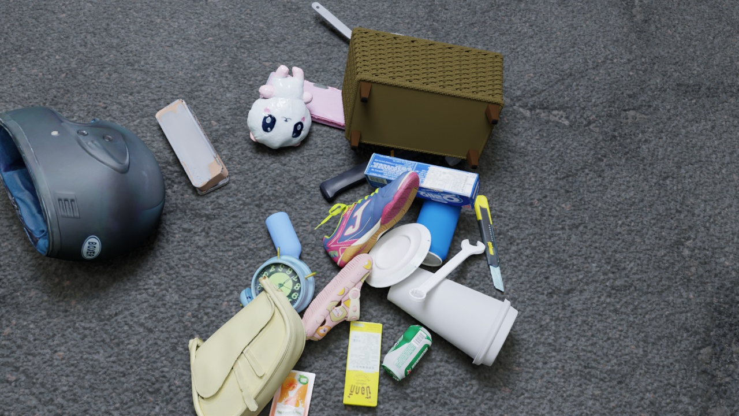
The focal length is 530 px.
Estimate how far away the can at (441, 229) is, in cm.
107.8
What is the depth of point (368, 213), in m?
0.981
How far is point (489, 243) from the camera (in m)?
1.096
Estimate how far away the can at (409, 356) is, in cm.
98.1
